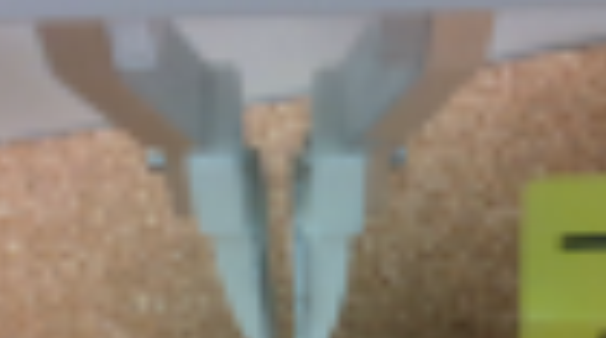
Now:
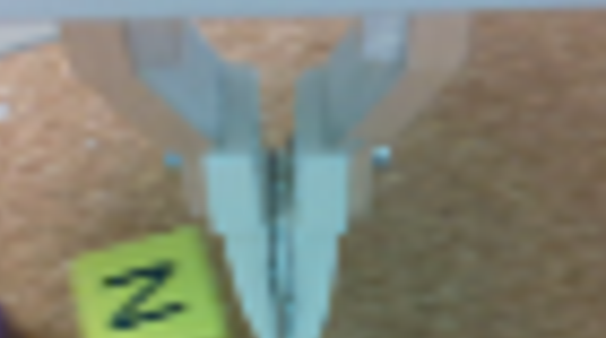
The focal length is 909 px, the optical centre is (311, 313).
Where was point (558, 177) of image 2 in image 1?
out of view
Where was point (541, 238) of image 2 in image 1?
out of view
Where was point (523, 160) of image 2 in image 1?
out of view
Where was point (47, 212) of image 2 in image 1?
out of view
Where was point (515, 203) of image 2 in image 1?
out of view
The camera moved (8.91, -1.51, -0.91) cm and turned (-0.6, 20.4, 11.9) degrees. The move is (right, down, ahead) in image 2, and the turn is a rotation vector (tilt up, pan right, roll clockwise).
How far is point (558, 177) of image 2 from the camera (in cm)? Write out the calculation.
Match in image 1: out of view, so can't triangulate
Depth ~ 29.7 cm
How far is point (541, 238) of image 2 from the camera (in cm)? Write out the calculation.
Match in image 1: out of view, so can't triangulate
Depth ~ 28.8 cm
